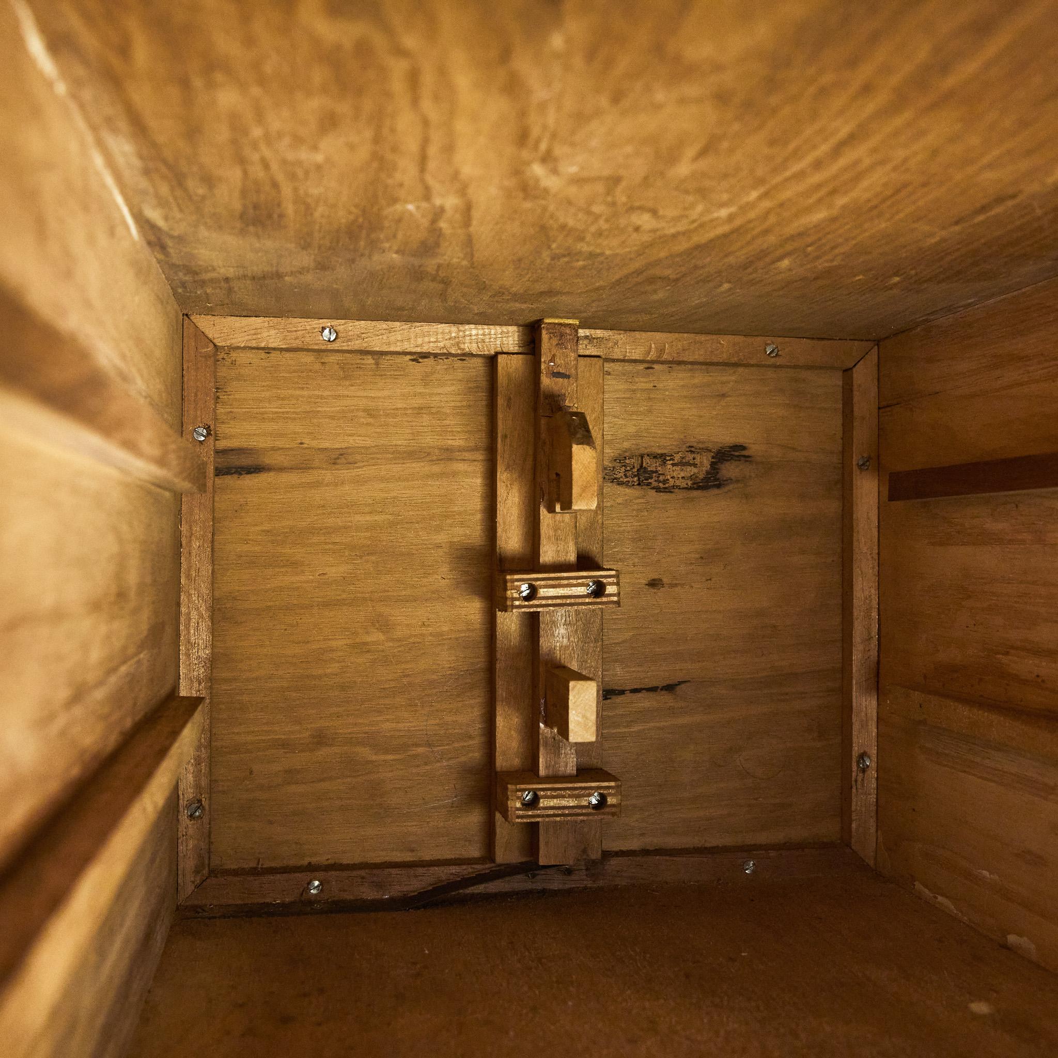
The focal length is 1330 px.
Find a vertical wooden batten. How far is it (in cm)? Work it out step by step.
Location: (198, 608)
Edge pixels: (181, 900), (198, 329)
Size in the image = √((198 − 181)² + (900 − 329)²) = 571 px
Actual size ≈ 27.5 cm
Depth = focal length × actual size / size in the image = 1330 × 27.5 / 571 = 64.1 cm
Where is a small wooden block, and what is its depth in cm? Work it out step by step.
Location: (558, 796)
Edge pixels: (496, 798), (620, 794)
Size in the image = √((620 − 496)² + (798 − 794)²) = 124 px
Actual size ≈ 6.0 cm
Depth = focal length × actual size / size in the image = 1330 × 6.0 / 124 = 64.4 cm
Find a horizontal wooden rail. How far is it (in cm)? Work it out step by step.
Location: (502, 876)
Edge pixels: (180, 908), (857, 860)
Size in the image = √((857 − 180)² + (908 − 860)²) = 679 px
Actual size ≈ 33.7 cm
Depth = focal length × actual size / size in the image = 1330 × 33.7 / 679 = 66.0 cm
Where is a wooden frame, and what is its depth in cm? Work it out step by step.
Location: (512, 559)
Edge pixels: (184, 675), (872, 469)
Size in the image = √((872 − 184)² + (675 − 469)²) = 718 px
Actual size ≈ 35.9 cm
Depth = focal length × actual size / size in the image = 1330 × 35.9 / 718 = 66.5 cm
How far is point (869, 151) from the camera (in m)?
0.462
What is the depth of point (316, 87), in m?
0.427
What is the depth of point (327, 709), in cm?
66.0
